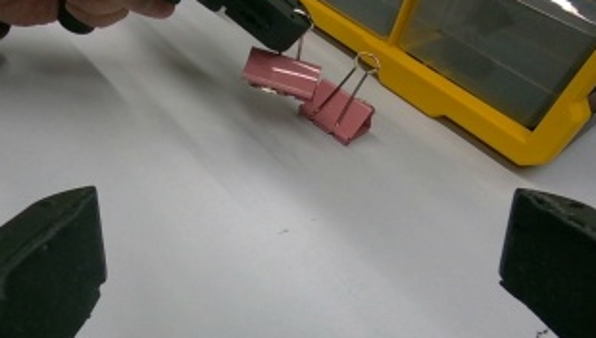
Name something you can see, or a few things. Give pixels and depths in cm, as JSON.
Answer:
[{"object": "pink binder clip", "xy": [279, 72], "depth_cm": 24.2}]

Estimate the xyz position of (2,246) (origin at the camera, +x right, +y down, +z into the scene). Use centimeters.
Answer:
(-4.5, 1.2, 6.0)

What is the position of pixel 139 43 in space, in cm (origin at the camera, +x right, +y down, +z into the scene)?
(-11.9, -9.5, 30.7)

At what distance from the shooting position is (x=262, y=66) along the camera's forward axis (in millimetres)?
242

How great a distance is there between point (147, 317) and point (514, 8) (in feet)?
0.859

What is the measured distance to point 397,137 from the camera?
0.284m

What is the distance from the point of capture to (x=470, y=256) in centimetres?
22.0

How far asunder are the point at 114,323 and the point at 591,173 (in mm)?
312

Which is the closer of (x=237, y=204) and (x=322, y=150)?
(x=237, y=204)

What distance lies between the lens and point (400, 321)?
0.183 metres

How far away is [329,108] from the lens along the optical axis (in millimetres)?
270

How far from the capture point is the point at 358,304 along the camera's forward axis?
0.605ft

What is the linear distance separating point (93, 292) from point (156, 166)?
0.476 feet

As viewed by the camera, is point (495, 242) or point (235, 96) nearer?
point (495, 242)

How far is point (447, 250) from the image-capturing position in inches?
8.62

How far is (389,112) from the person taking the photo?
0.999ft

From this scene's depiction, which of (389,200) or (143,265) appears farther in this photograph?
(389,200)

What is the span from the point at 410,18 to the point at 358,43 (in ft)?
0.147
